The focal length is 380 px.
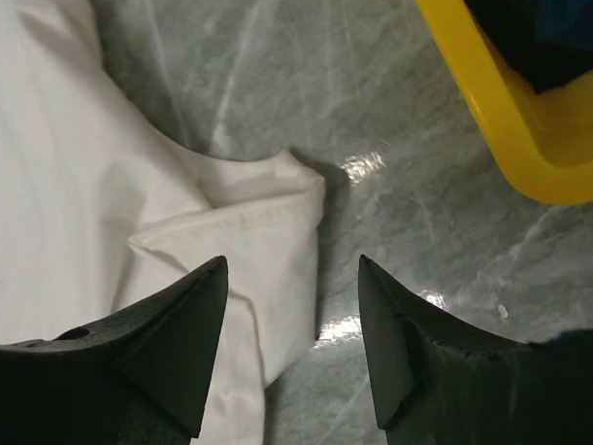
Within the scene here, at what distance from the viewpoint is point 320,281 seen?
0.229 meters

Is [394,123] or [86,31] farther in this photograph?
[86,31]

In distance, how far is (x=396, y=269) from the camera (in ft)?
0.674

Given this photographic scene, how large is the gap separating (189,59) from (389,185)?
0.147 metres

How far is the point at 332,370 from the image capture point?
238 millimetres

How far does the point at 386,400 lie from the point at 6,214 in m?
0.411

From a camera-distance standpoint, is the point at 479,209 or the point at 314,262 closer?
the point at 479,209

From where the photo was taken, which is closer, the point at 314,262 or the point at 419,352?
the point at 419,352

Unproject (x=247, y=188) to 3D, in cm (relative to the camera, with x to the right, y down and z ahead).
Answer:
(-3.1, -2.1, 23.9)

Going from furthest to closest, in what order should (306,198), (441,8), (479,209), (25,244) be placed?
(25,244) → (306,198) → (479,209) → (441,8)

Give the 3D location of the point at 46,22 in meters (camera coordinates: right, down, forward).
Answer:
(-0.182, -0.145, 0.277)

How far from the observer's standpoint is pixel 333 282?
8.85 inches

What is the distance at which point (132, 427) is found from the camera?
0.073 m

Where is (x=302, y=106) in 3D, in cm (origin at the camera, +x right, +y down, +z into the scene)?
(0.3, -6.4, 21.0)

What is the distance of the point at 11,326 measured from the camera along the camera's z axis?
410 mm

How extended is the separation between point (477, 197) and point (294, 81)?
0.114m

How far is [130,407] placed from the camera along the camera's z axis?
0.070 m

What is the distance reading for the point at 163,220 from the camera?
0.902ft

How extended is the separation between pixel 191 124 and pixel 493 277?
7.78 inches

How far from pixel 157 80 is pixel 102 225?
126 mm

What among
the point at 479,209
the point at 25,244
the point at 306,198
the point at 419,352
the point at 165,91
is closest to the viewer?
the point at 419,352

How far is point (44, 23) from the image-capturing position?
276 mm

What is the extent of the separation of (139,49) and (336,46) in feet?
0.461
